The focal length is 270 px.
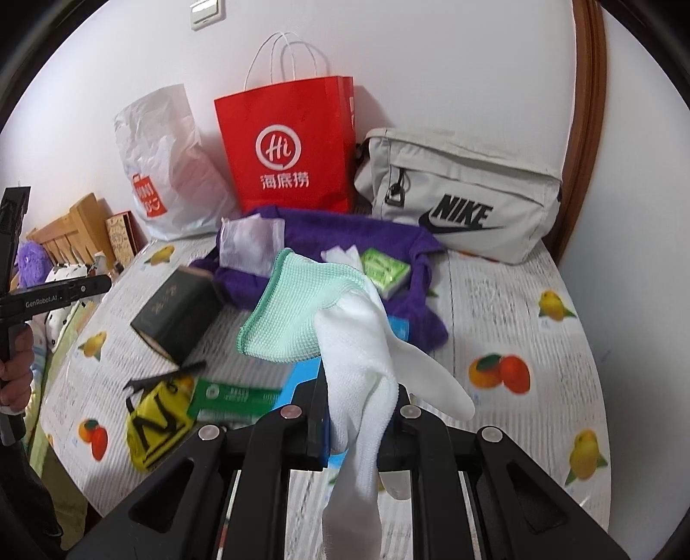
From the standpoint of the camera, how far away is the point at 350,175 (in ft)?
1.498

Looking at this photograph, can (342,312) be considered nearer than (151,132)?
Yes

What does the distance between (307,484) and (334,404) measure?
18.1 centimetres

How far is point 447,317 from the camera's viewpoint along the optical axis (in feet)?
1.069

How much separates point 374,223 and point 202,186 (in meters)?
0.340

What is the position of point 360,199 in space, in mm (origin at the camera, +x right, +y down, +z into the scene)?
(20, -188, 513)

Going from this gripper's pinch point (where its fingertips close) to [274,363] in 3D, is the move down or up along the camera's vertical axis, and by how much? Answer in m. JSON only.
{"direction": "down", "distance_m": 0.046}

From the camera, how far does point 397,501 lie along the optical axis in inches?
7.09

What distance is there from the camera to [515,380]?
0.254 m

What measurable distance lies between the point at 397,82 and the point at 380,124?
0.328 feet

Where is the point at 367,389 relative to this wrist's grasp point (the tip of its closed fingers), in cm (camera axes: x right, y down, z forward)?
(0.5, -0.4, -4.3)

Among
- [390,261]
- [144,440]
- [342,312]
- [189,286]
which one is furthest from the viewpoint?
[390,261]

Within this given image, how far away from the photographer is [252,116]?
35.5 cm

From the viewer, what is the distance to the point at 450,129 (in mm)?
430

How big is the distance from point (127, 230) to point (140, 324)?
0.695m

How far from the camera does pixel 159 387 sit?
0.236 metres

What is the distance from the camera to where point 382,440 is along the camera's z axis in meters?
0.071

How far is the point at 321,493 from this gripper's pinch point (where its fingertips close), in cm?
15.8

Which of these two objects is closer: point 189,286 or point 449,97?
point 189,286

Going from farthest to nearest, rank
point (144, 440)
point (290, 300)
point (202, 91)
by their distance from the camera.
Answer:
point (202, 91), point (144, 440), point (290, 300)

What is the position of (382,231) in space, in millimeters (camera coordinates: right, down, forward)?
(53, -101, 428)

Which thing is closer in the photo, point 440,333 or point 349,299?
point 349,299

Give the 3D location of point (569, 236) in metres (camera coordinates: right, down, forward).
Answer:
(0.528, -0.136, 0.469)

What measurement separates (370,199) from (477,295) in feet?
0.842

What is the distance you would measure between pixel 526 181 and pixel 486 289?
192mm

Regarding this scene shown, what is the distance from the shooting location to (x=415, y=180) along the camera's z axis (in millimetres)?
374

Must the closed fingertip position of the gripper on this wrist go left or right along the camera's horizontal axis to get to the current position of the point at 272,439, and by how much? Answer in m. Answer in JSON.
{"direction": "left", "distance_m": 0.023}
